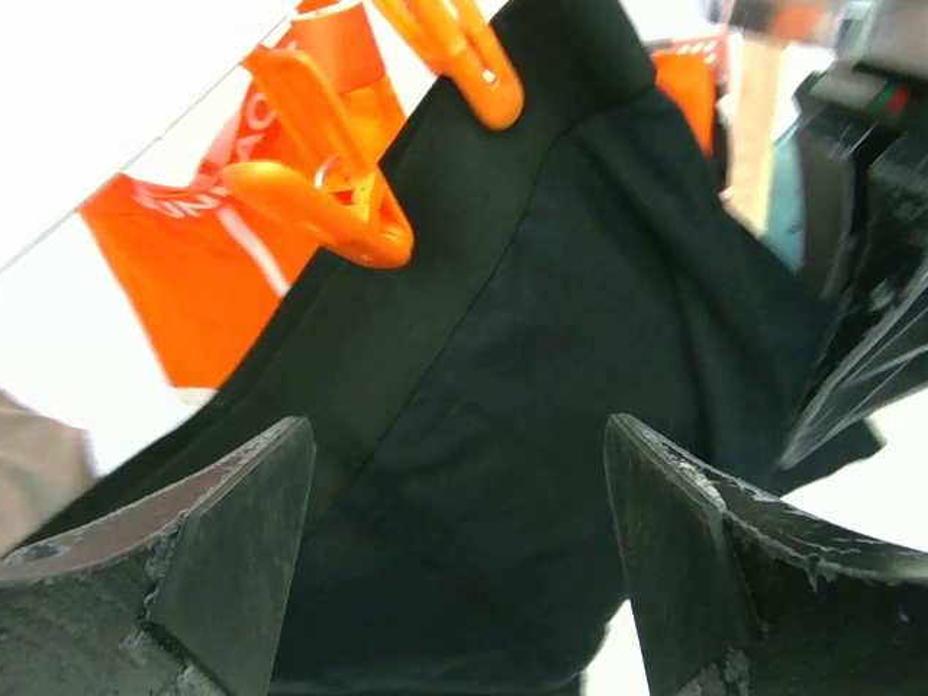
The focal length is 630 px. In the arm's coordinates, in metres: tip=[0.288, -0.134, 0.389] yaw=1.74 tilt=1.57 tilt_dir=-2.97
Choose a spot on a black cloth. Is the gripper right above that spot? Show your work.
Black cloth: pixel (589, 303)
Spot straight below the gripper: (532, 546)
Error right in the image ~ 0.035 m
Error up in the image ~ 0.049 m
Image right, in the arm's axes = (cos(yaw), sin(yaw)) = (cos(1.74), sin(1.74)) = (-0.168, 0.986)
Image up, in the arm's axes = (-sin(yaw), cos(yaw)) = (-0.986, -0.168)
Move = error right * image right + error up * image up = 0.035 * (-0.168, 0.986) + 0.049 * (-0.986, -0.168) = (-0.054, 0.026) m
Target = tip + move = (0.288, -0.134) + (-0.054, 0.026) = (0.234, -0.108) m
Distance to move = sqrt((-0.054)**2 + 0.026**2) = 0.060 m
Lined up (within 0.02 m)? 0.060 >= 0.02, so no
